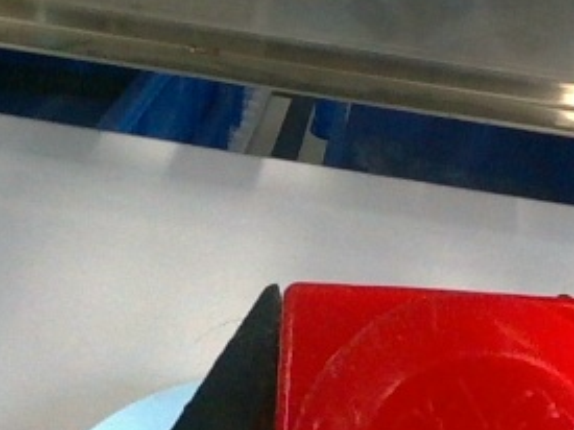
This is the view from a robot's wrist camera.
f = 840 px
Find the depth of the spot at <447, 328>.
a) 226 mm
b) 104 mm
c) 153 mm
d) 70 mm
d)
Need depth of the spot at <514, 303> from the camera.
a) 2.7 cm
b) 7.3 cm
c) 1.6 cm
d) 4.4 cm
b)
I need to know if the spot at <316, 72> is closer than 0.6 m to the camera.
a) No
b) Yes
b)
